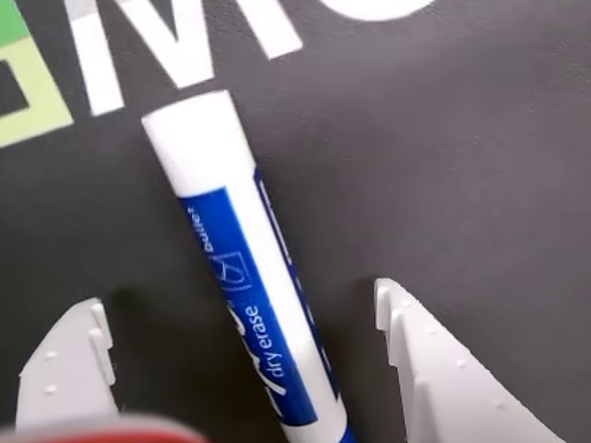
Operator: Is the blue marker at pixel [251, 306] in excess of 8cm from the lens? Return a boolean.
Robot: true
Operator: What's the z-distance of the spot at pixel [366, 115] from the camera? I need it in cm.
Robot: 11.4cm
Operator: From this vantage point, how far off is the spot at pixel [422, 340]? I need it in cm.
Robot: 10.3cm
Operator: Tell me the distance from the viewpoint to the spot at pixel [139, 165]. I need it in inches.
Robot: 4.9in
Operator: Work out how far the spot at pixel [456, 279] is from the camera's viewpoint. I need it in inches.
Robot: 5.0in
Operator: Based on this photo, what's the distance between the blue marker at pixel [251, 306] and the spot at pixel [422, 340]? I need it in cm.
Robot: 3.8cm
